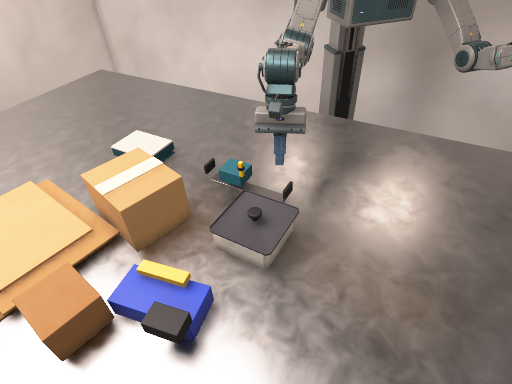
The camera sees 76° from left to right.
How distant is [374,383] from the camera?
23.64 inches

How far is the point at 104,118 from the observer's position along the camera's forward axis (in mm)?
1461

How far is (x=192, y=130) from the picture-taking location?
1344 mm

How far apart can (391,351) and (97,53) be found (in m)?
3.193

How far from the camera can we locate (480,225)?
88.1 centimetres

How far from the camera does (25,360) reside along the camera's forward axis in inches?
26.00

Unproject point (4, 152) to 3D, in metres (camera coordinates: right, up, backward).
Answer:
(-0.985, 0.155, -1.277)

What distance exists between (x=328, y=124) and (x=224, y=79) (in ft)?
4.791

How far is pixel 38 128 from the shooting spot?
4.648ft

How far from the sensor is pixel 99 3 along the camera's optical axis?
8.915 feet

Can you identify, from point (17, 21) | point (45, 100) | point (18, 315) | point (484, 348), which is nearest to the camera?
point (484, 348)

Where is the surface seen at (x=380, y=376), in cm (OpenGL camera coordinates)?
(23.2, -34.4, -60.9)

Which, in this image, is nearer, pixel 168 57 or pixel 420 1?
pixel 420 1

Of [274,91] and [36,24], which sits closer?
[274,91]

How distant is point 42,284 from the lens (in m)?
0.691

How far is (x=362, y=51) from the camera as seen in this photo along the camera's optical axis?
154.2 centimetres

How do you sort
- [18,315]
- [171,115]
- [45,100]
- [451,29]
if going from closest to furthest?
[18,315]
[451,29]
[171,115]
[45,100]

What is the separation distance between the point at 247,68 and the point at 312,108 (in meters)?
0.562

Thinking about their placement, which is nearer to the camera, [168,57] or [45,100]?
[45,100]

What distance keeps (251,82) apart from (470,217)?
1.883 metres

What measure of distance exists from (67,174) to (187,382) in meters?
0.862

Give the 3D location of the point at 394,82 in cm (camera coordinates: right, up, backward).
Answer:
(82.6, 65.3, -194.6)

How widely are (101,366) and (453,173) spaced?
1106mm
